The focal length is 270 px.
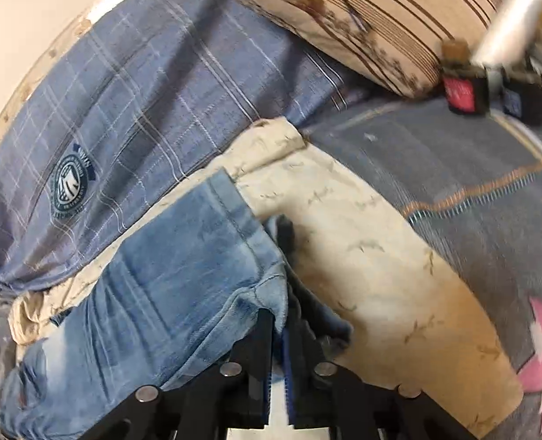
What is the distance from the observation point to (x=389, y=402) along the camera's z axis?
6.0 centimetres

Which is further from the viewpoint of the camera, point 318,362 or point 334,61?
point 334,61

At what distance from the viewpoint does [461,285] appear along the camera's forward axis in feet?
0.445

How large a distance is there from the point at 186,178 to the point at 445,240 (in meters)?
0.395

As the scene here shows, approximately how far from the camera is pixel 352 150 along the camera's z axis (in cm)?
28.0

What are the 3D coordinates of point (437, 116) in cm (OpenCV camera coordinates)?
(20.0, -13.0, 26.7)

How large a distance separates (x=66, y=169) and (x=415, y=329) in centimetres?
64.3

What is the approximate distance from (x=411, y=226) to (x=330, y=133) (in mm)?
196

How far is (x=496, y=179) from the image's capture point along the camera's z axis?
0.169 meters

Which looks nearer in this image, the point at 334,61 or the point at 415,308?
the point at 415,308

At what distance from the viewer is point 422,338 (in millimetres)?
128

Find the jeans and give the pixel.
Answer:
(162, 286)

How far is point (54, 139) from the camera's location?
0.437 meters

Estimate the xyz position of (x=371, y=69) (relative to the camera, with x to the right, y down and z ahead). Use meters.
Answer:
(0.121, -0.187, 0.279)

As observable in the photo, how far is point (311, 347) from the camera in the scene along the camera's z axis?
0.087m

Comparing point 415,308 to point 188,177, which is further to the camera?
point 188,177

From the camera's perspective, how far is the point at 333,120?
15.09 inches

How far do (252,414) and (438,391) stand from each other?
0.364ft
